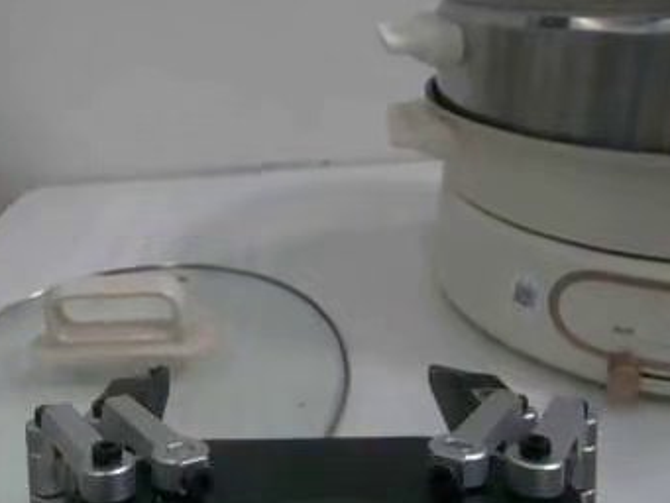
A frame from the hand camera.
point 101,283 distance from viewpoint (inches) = 15.2
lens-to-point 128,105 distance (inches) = 27.7
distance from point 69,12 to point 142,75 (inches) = 3.9
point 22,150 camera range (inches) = 28.2
